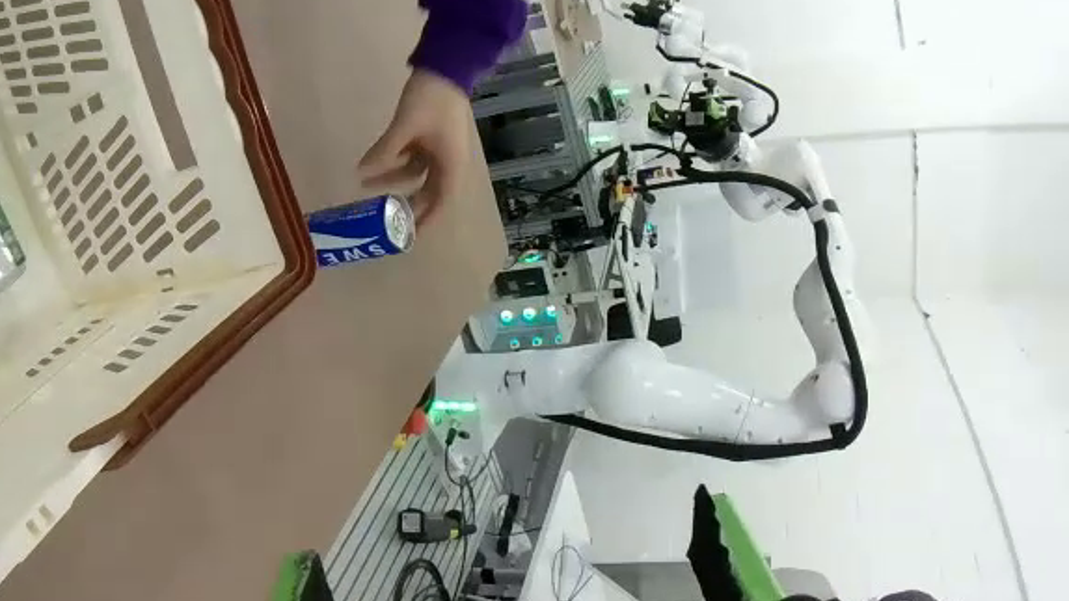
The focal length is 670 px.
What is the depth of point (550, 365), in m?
1.086
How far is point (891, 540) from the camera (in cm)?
257.9
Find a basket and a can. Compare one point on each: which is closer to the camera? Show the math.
Basket: pixel (77, 23), depth ~ 28.4 cm
Can: pixel (371, 227), depth ~ 55.1 cm
Comparison: 28.4 < 55.1
Answer: basket
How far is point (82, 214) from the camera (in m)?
0.353
